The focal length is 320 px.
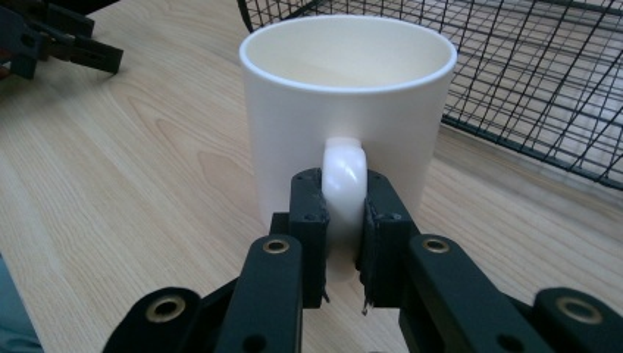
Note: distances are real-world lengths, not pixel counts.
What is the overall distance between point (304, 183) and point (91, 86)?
0.31m

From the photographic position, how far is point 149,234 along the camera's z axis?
0.19 meters

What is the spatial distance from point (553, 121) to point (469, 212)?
0.10 meters

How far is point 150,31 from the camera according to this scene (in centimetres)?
35.5

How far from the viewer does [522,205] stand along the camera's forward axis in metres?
0.18

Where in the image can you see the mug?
[346,111]

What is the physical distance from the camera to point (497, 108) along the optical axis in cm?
22.5

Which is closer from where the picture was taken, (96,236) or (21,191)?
(96,236)

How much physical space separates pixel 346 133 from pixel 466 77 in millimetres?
202

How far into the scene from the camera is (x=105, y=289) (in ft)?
0.57

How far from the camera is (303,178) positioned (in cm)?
9.3

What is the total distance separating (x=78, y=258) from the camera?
0.611ft

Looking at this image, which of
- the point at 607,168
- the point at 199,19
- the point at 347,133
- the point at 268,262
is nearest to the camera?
the point at 268,262

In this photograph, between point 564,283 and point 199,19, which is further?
point 199,19

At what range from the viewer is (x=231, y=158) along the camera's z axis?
22.2 centimetres

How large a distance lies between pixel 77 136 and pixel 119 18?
21.1 cm

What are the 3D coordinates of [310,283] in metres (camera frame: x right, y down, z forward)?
(0.000, 0.025, 0.076)

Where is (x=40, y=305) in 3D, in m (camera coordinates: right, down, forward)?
(-0.145, 0.069, 0.170)
